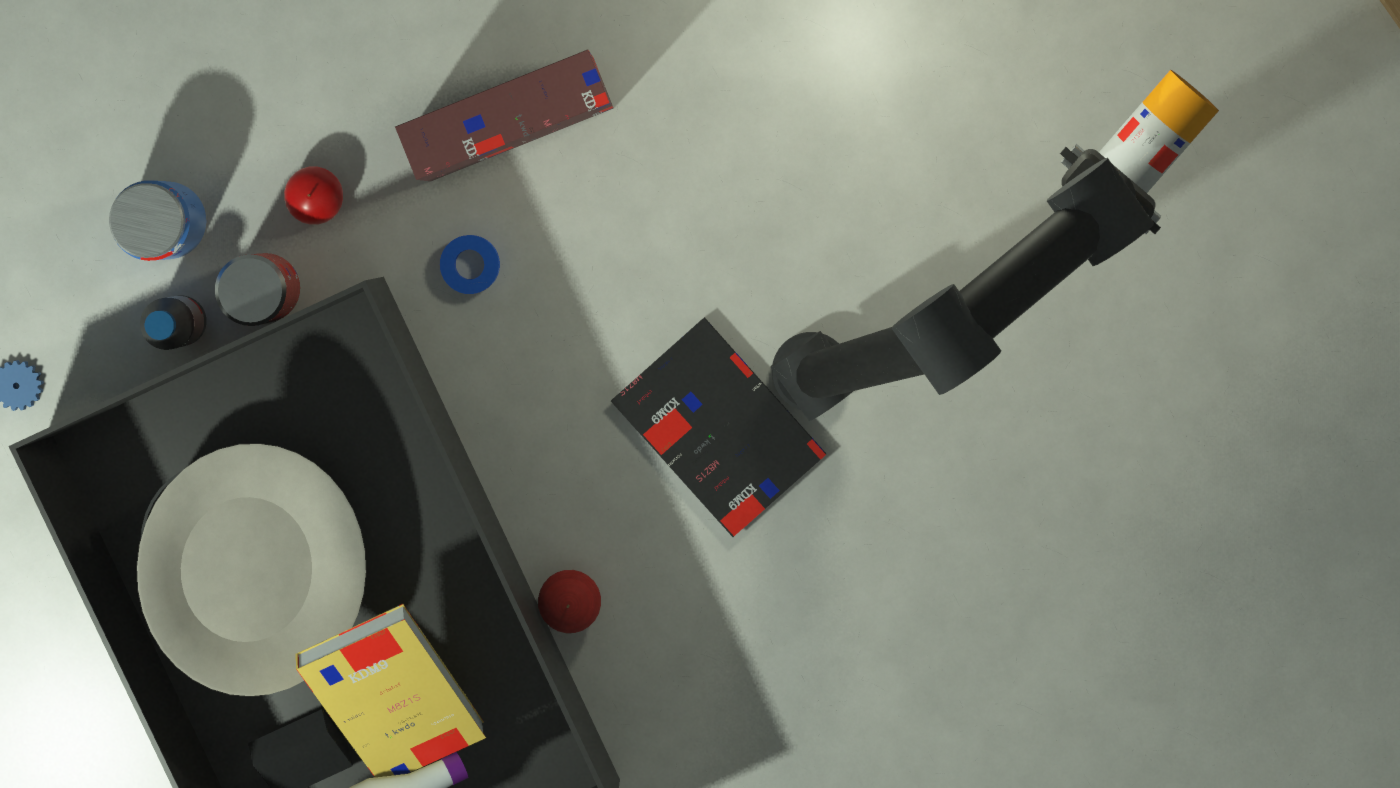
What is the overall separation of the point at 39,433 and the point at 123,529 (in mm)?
210

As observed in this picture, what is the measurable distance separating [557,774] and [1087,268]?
790 millimetres

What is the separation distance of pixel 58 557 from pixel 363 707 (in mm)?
412

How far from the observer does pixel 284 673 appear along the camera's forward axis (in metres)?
2.875

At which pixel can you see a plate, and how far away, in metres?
(249, 567), 2.871 metres

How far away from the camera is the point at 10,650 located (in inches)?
118.82

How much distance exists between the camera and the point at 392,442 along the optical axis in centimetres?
300.1

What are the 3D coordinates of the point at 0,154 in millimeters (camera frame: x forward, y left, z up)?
(2984, 747, 256)

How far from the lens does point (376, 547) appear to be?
118.44 inches

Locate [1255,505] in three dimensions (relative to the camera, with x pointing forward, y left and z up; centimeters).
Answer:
(301.0, -59.8, -12.0)

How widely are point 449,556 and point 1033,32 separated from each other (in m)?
0.840

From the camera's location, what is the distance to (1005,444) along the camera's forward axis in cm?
300.6

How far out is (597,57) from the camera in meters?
2.978

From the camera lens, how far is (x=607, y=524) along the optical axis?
3.010 metres

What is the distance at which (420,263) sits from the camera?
2.992m

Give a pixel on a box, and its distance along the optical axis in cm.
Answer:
(301, 753), 296.3 cm
